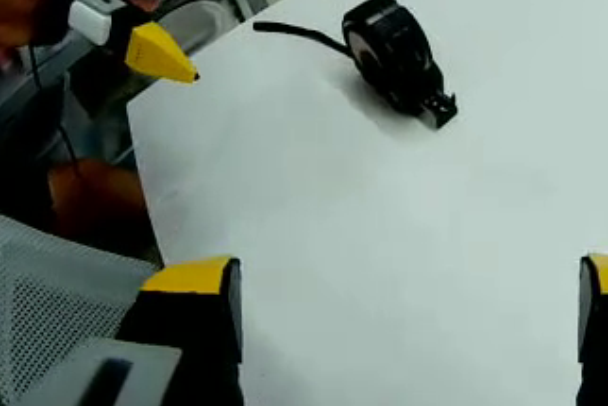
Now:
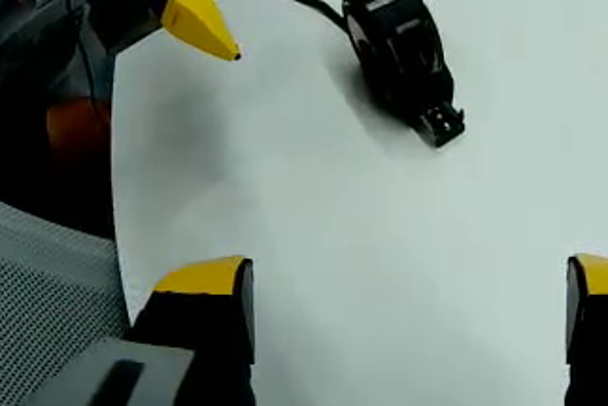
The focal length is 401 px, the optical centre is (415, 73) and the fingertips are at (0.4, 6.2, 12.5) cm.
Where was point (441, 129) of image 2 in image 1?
[439, 112]
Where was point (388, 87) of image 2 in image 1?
[391, 88]
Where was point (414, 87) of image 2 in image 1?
[412, 83]
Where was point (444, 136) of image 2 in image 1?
[443, 118]
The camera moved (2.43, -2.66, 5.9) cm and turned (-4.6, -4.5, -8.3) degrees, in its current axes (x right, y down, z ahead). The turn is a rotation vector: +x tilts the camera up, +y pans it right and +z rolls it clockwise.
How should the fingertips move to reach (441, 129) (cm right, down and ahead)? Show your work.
Match in image 1: (439, 112)
Lens distortion: small
With the camera's turn undone = (439, 112) rotated by (4.6, 4.5, 8.3) degrees = (467, 85)
Shift in y = 85 - 129 = -44 px
Pixels from centre = 85 - 73 = 12 px
Depth = (focal length * move down - pixels from centre * move ahead) / shift = (401 * (-2.66) - 12 * 5.9) / (-44) = (-1066.66 - 70.8) / (-44) = -1137.46 / (-44) = 25.9 cm
Right of the camera = (x - centre x) * depth / focal length = (441 - 415) * 25.9 / 401 = 1.7 cm
Down from the camera = (y - centre y) * depth / focal length = (129 - 73) * 25.9 / 401 = 3.6 cm
Offset = (right, down, depth) - fingertips = (1.7, 3.6, 25.9) - (0.4, 6.2, 12.5) = (1.3, -2.6, 13.4) cm
Between the fingers? no
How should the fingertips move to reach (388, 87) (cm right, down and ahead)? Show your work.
Match in image 1: (391, 88)
Lens distortion: small
With the camera's turn undone = (391, 88) rotated by (4.6, 4.5, 8.3) degrees = (423, 55)
Shift in x = 423 - 388 = 35 px
Pixels from centre = 423 - 415 = 8 px
Depth = (focal length * move right - pixels from centre * move ahead) / shift = (401 * 2.43 - 8 * 5.9) / 35 = (974.43 - 47.2) / 35 = 927.23 / 35 = 26.5 cm
Right of the camera = (x - centre x) * depth / focal length = (388 - 415) * 26.5 / 401 = -1.8 cm
Down from the camera = (y - centre y) * depth / focal length = (87 - 73) * 26.5 / 401 = 0.9 cm
Offset = (right, down, depth) - fingertips = (-1.8, 0.9, 26.5) - (0.4, 6.2, 12.5) = (-2.2, -5.3, 14.0) cm
Between the fingers? no
